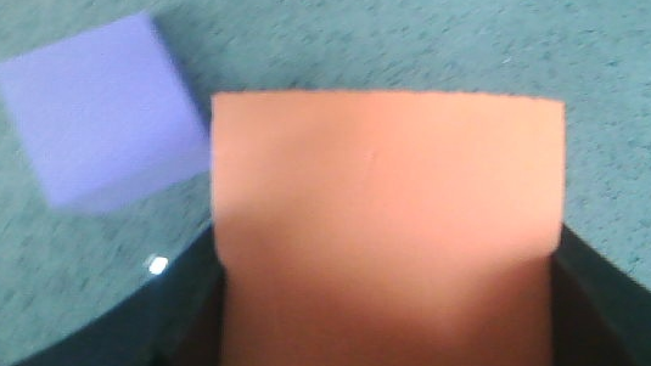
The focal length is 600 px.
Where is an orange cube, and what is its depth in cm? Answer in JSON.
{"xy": [386, 252], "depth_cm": 9.4}
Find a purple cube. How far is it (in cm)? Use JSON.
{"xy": [97, 110], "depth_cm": 23.0}
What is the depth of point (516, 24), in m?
0.33
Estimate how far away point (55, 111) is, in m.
0.23
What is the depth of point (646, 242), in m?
0.31
